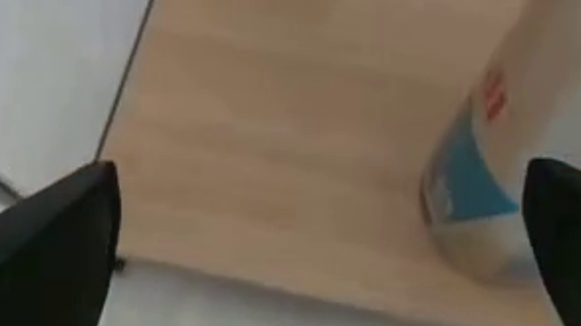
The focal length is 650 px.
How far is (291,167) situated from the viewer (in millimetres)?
219

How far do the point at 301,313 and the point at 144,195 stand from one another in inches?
3.02

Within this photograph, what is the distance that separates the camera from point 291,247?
211mm

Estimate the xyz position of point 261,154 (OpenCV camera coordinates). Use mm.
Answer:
(-10, -3, 220)

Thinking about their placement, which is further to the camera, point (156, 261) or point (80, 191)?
point (156, 261)

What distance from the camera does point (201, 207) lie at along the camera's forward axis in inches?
8.43

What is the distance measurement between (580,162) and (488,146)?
28mm

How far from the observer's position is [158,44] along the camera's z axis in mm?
230

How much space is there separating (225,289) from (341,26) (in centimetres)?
10.8

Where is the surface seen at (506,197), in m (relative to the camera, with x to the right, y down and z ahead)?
(0.052, 0.008, 0.161)

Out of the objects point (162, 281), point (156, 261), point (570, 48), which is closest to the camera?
point (570, 48)

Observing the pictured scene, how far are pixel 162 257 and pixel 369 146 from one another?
0.255ft

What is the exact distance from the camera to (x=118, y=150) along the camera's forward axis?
218 millimetres

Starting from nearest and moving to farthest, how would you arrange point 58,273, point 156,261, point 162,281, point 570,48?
point 58,273, point 570,48, point 156,261, point 162,281

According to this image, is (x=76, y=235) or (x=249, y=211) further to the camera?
(x=249, y=211)

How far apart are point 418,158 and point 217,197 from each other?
0.226ft

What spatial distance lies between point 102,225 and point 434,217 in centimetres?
12.9

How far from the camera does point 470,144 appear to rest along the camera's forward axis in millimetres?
167

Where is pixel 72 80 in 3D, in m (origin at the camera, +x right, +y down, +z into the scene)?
(-0.095, -0.036, 0.272)

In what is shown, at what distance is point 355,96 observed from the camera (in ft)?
0.743

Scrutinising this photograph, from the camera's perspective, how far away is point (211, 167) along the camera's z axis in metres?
0.218

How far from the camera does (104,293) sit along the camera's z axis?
0.100 metres

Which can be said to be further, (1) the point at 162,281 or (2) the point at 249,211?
(1) the point at 162,281
